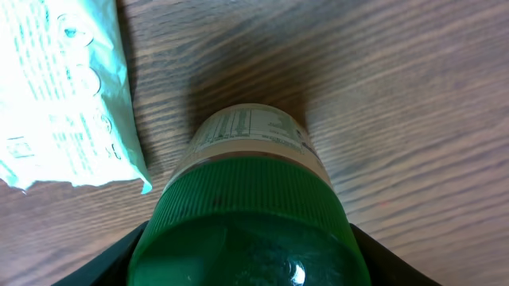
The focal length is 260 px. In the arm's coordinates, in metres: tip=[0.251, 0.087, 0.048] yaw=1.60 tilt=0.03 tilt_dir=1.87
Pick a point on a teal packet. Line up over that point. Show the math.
Teal packet: at (69, 142)
Going straight down, the gripper lands at: (249, 163)
Gap right in the picture ≈ -0.083 m
Gap up in the picture ≈ 0.022 m
Picture right, in the arm's axes = (cos(yaw), sin(yaw)) = (cos(1.60), sin(1.60)) = (-0.029, 1.000)
Picture up, in the arm's axes = (-sin(yaw), cos(yaw)) = (-1.000, -0.029)
Move = gap right * picture right + gap up * picture up = -0.083 * (-0.029, 1.000) + 0.022 * (-1.000, -0.029) = (-0.020, -0.084) m
Goal = tip + move = (0.251, 0.087) + (-0.020, -0.084) = (0.231, 0.003) m
Length of the move = sqrt((-0.020)^2 + (-0.084)^2) = 0.086 m
Lined up to begin with (within 0.02 m)? 0.086 >= 0.02, so no
